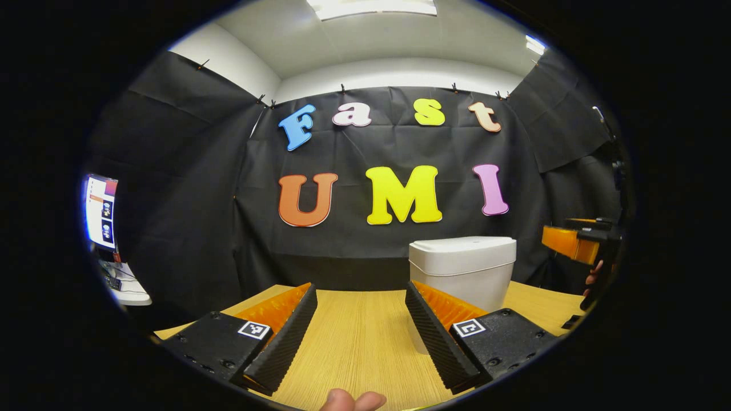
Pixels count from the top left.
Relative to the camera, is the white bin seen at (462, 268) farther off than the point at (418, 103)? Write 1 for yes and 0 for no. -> 0
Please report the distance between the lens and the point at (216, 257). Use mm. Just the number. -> 634
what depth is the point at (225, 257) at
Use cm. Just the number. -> 68.2
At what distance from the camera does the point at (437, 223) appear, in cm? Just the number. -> 80.3
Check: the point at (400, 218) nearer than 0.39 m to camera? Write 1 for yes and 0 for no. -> 0
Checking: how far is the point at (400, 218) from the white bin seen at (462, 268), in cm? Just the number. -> 58.5
